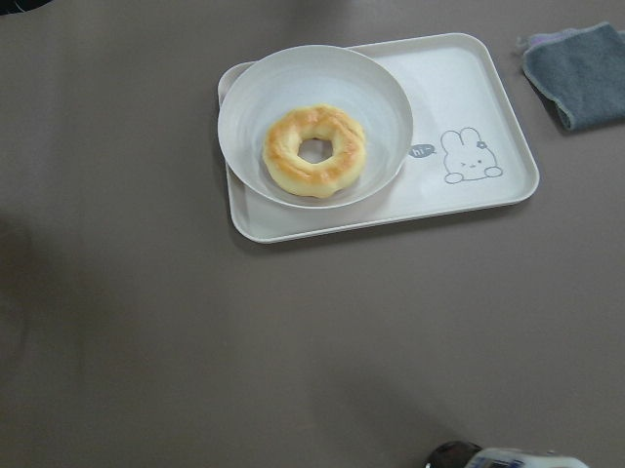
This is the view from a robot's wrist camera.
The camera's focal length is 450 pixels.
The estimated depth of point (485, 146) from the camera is 47.7 centimeters.
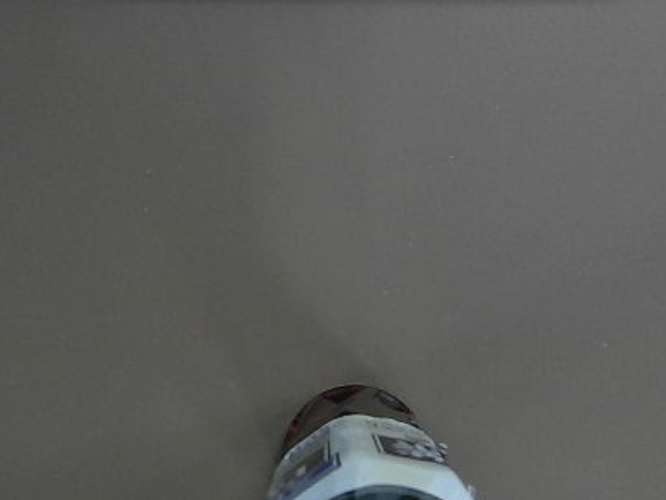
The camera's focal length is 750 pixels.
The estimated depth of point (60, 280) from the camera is 34.6 centimeters.
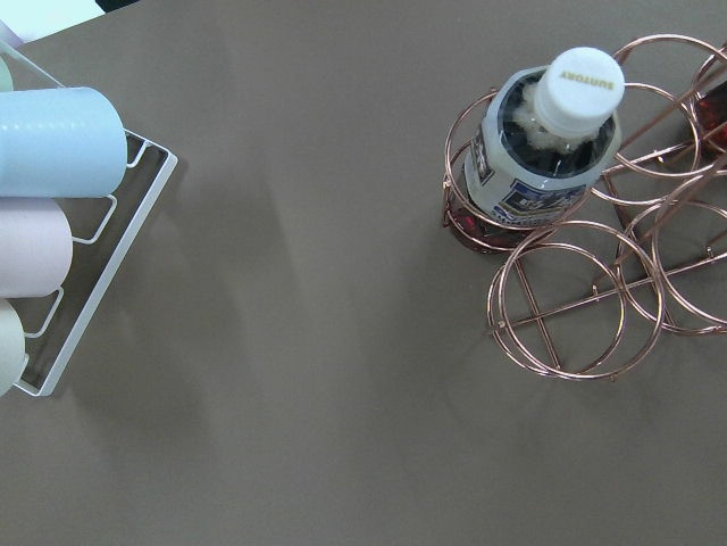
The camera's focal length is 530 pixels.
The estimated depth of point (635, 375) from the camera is 38.6 centimeters.
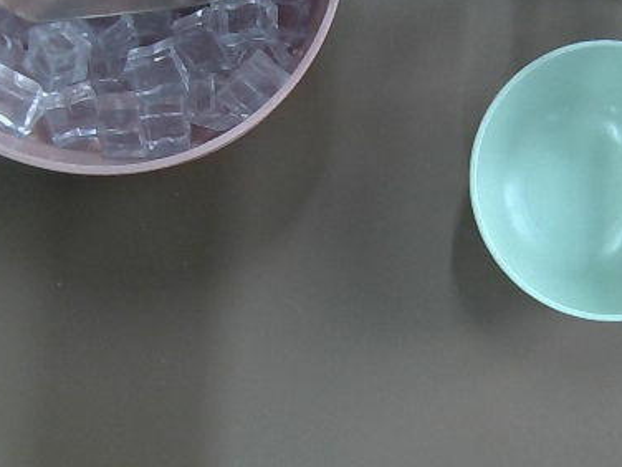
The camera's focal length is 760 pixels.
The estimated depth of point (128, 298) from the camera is 40.7 centimeters.
